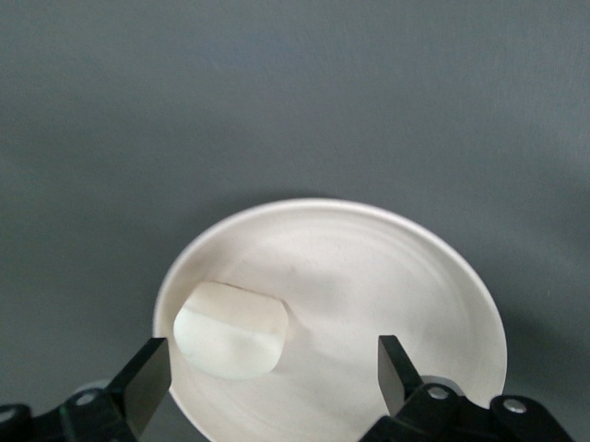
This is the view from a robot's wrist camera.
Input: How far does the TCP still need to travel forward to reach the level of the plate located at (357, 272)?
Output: 41 millimeters
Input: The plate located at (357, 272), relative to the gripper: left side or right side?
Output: right
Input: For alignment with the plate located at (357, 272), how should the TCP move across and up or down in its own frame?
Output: right: 44 millimeters, up: 32 millimeters
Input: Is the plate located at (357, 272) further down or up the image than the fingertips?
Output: up
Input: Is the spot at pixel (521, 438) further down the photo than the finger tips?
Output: yes
